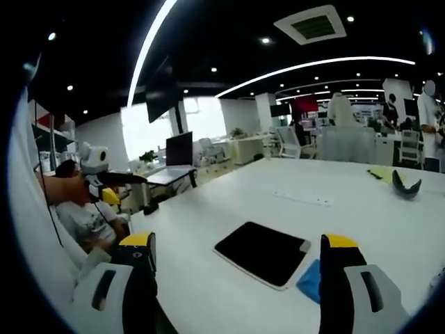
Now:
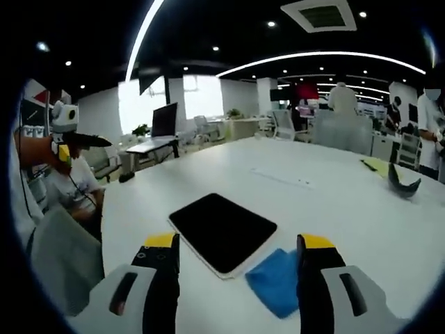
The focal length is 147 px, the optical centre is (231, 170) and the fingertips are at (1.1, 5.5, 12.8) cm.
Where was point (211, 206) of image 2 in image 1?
[250, 233]
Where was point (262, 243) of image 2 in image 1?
[302, 257]
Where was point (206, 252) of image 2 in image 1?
[260, 273]
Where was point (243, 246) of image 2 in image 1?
[289, 263]
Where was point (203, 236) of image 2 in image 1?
[253, 261]
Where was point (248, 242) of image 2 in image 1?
[291, 259]
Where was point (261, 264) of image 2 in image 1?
[305, 273]
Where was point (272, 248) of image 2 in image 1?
[311, 260]
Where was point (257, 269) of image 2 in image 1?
[304, 278]
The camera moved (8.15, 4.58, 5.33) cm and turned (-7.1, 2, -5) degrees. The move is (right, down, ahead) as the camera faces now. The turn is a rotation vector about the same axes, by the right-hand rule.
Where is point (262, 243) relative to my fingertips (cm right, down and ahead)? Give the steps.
Match in image 1: (302, 257)
Lens distortion: too large to triangulate
Depth ≈ 24.9 cm
Right of the camera ≈ 5.8 cm
Down from the camera ≈ 13.6 cm
Offset = (right, down, depth) − fingertips = (5.8, 13.6, 24.9) − (1.1, 5.5, 12.8) = (4.7, 8.1, 12.1) cm
Is that point where the fingertips would close? no
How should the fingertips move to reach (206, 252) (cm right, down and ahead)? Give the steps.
Match in image 1: (260, 273)
Lens distortion: too large to triangulate
Depth ≈ 23.9 cm
Right of the camera ≈ -4.7 cm
Down from the camera ≈ 15.2 cm
Offset = (right, down, depth) − fingertips = (-4.7, 15.2, 23.9) − (1.1, 5.5, 12.8) = (-5.8, 9.7, 11.1) cm
Is that point where the fingertips would close? no
